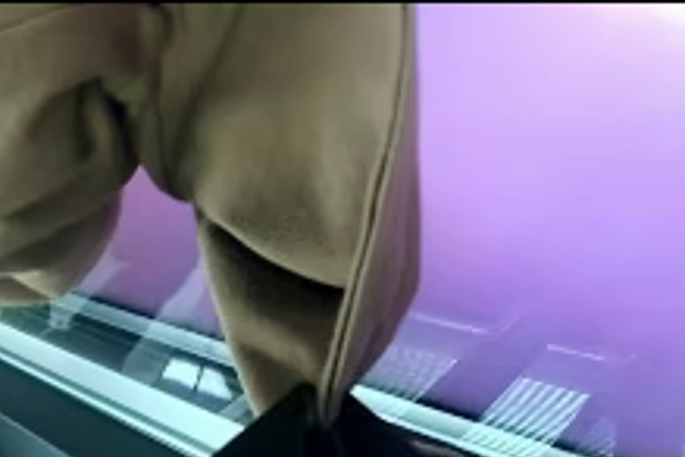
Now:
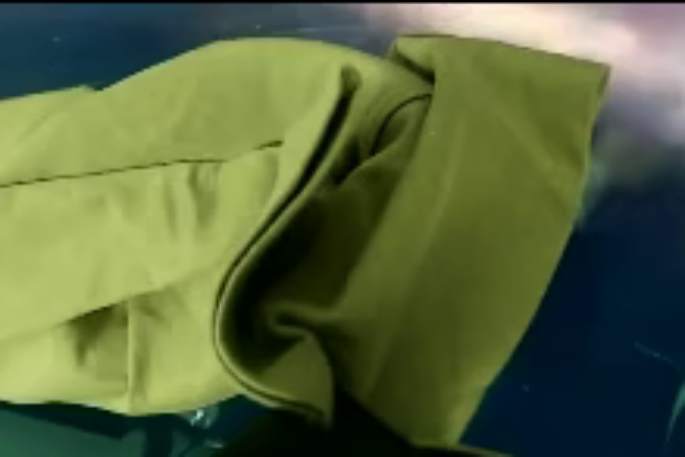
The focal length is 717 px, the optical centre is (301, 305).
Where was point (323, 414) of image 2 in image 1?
on the gripper
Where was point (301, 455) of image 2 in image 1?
on the gripper
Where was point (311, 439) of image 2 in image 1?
on the gripper
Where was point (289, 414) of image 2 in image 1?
on the gripper
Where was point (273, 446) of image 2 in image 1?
on the gripper
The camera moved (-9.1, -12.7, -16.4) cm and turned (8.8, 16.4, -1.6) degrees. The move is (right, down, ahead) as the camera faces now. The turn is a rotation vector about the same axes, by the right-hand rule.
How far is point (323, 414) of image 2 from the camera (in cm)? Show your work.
Match in image 1: it moves with the camera, so can't triangulate
Depth ≈ 14.6 cm
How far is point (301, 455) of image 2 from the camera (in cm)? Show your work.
Match in image 1: it moves with the camera, so can't triangulate
Depth ≈ 13.0 cm
